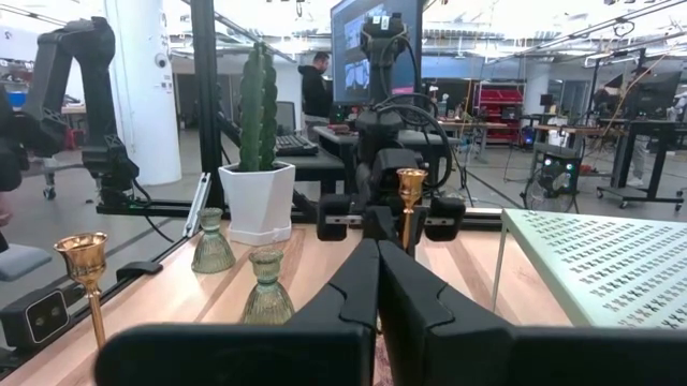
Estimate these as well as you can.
What is the true 3D distance from pixel (x=446, y=61) to pixel (x=466, y=302) (m)? No need to be exact.
Pixel (x=446, y=61) and pixel (x=466, y=302) sit about 5.4 metres from each other.

How much is the distance from pixel (x=347, y=134) to pixel (x=167, y=171) (m)? No need to be exact.
A string stretched from pixel (x=347, y=134) to pixel (x=167, y=171) would measure 3.1 metres.

I need the actual distance from pixel (x=410, y=327) to pixel (x=339, y=144), not the on-screen one. I need it in m. No need to be exact.
A string stretched from pixel (x=410, y=327) to pixel (x=339, y=144) would measure 1.1 metres.

Check whether the distance from the camera to pixel (x=347, y=134) is below 3 metres. Return a boolean.
True

In terms of distance from the camera, does pixel (x=410, y=327) exceed pixel (x=339, y=144)? Return a boolean.
False

